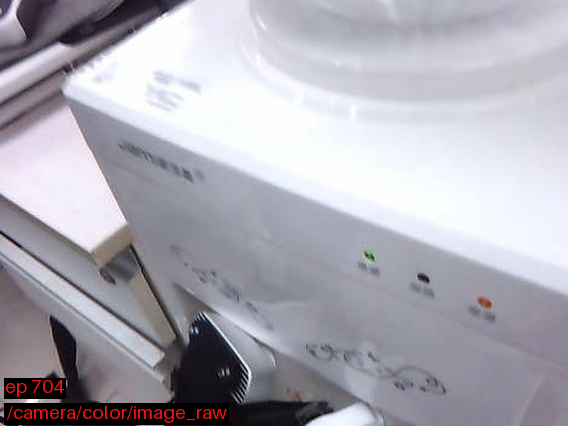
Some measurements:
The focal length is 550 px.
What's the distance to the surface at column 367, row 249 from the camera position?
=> 21.9 centimeters.
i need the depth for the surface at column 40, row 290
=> 83.3 centimeters.
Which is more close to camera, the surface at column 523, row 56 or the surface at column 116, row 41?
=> The surface at column 523, row 56.
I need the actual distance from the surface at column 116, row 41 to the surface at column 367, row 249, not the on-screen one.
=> 63.2 centimeters.
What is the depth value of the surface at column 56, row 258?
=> 71.0 centimeters.
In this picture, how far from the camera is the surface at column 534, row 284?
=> 17.7 centimeters.
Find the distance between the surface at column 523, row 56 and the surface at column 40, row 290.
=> 77.9 centimeters.
